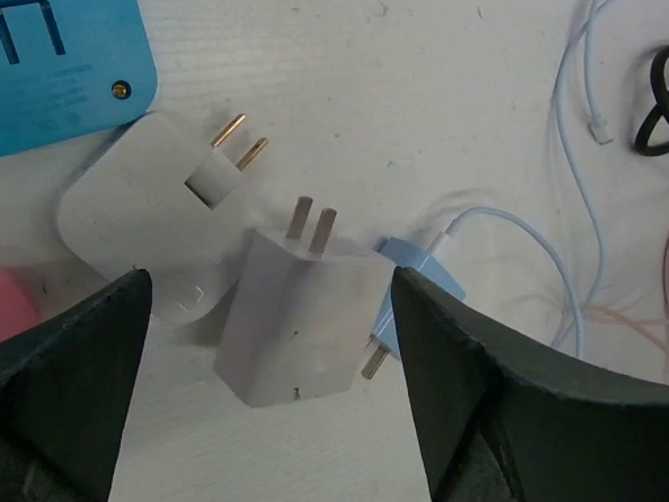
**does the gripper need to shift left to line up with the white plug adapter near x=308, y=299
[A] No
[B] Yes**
A

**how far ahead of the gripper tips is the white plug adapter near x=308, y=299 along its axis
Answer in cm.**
0.6 cm

